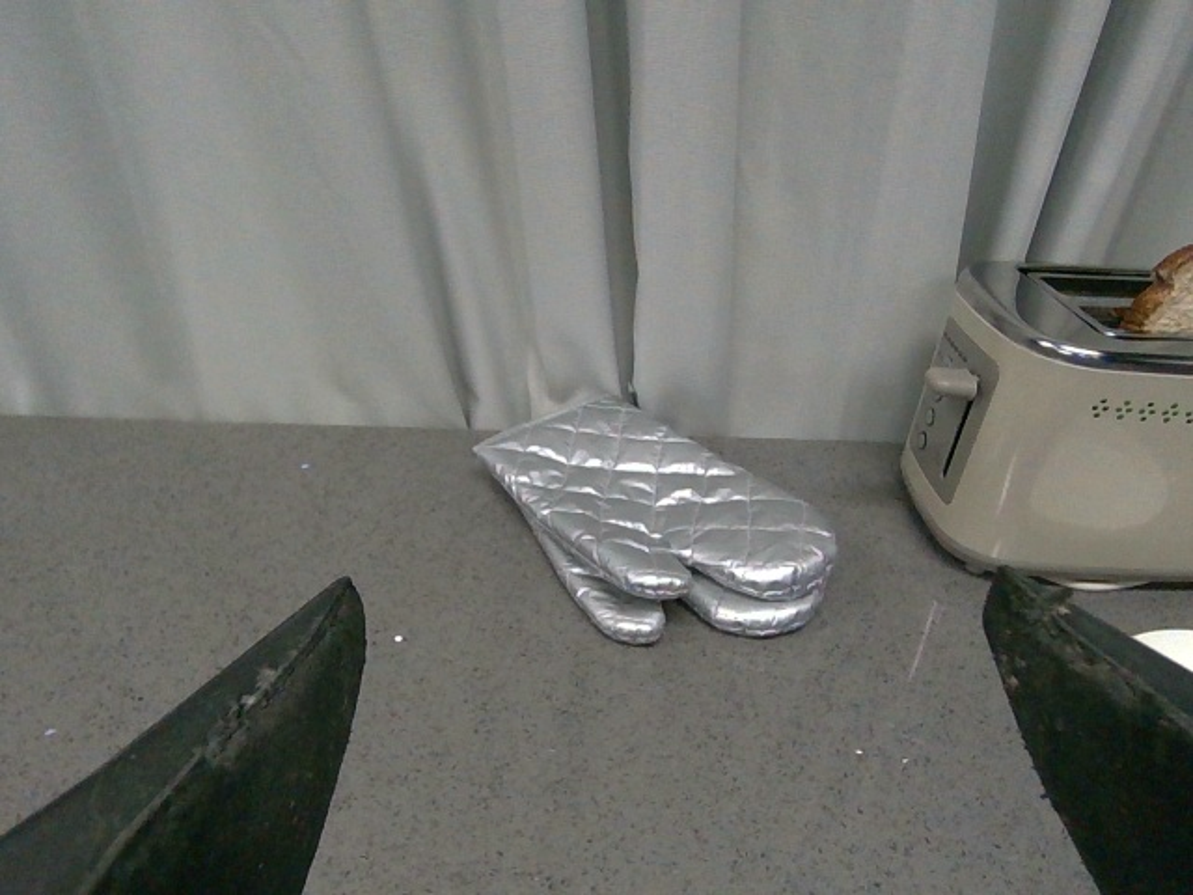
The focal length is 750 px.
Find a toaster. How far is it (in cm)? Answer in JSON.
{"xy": [1046, 465], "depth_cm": 46.6}
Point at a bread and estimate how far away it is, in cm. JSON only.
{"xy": [1162, 308], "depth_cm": 45.9}
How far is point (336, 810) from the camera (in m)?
0.369
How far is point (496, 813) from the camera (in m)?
0.369
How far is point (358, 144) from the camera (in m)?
0.551
